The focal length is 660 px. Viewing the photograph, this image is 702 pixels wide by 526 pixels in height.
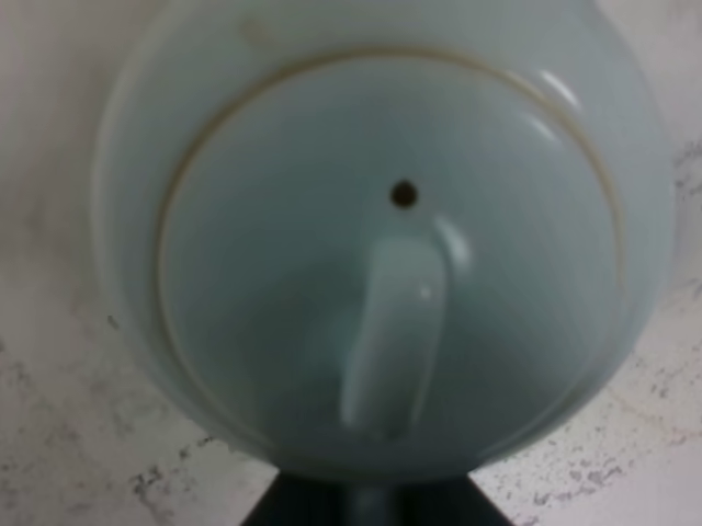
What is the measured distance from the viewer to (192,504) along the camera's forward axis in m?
0.16

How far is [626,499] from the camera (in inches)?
6.08

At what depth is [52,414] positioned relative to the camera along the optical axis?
159 millimetres

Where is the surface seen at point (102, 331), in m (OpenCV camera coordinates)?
(-0.059, 0.015, 0.155)

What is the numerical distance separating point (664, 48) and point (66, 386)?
5.98 inches

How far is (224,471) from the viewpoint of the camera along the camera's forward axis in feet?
0.52

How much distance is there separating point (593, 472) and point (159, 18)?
139 mm

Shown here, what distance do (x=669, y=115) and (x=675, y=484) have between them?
3.26 inches

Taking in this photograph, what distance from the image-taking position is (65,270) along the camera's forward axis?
0.15m

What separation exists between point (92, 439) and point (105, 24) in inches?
3.74

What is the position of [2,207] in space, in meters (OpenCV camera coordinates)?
(-0.080, -0.014, 0.152)

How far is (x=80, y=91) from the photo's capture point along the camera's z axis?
147 mm

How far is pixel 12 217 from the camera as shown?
0.500 ft

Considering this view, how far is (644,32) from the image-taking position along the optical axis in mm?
139

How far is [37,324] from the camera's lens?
156mm

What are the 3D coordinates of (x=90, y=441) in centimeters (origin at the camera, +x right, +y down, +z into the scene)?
(-6.3, 4.1, 16.0)

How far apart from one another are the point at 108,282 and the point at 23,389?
0.117 feet

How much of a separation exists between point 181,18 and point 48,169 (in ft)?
0.15
